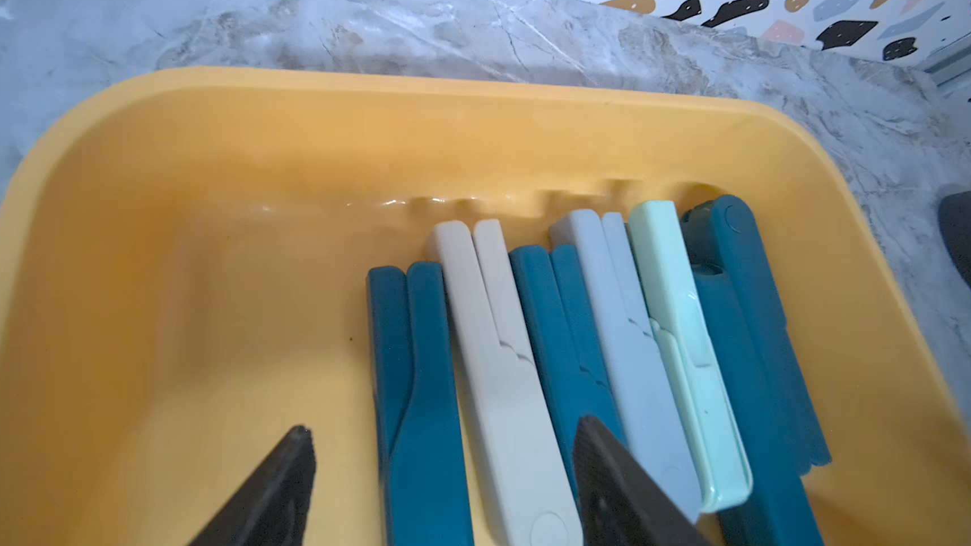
The shallow mustard-yellow plastic storage tray at <208, 205>: left or right of the hand? Reply in plain English.
Answer: The shallow mustard-yellow plastic storage tray at <208, 205>? left.
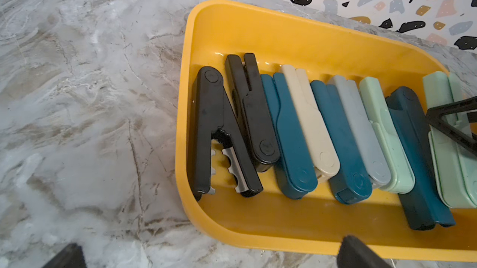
The yellow box at <264, 221>: left or right of the hand? Reply in plain English.
Answer: The yellow box at <264, 221>? right.
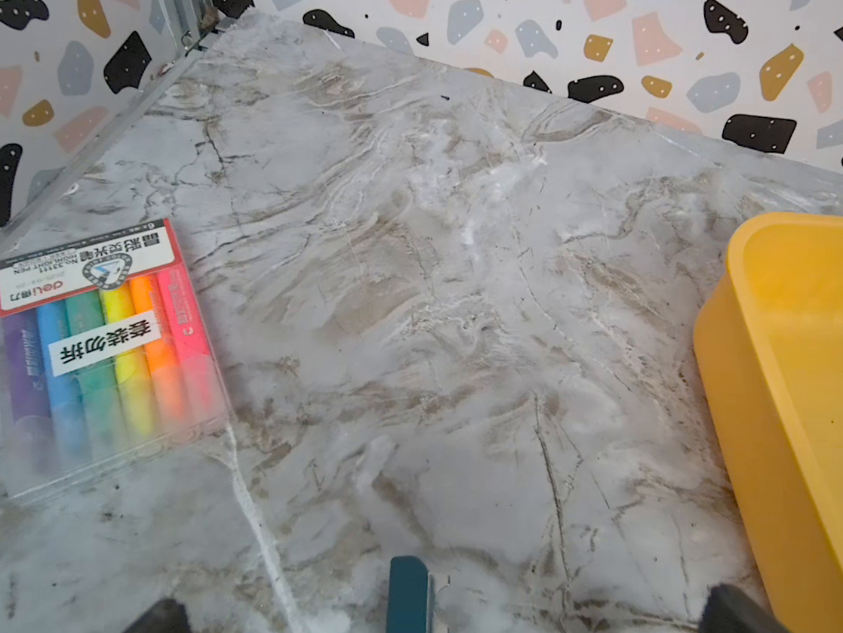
The highlighter packet at <115, 379>: left or right of the hand? Reply in plain English.
Answer: The highlighter packet at <115, 379>? left.
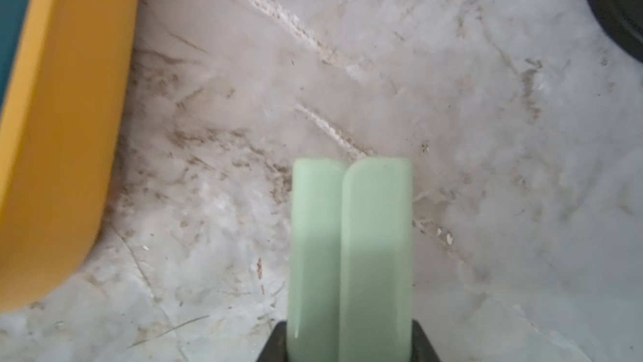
The mustard-yellow storage box at <33, 227>: left or right of the hand? Reply in plain English.
Answer: The mustard-yellow storage box at <33, 227>? left.
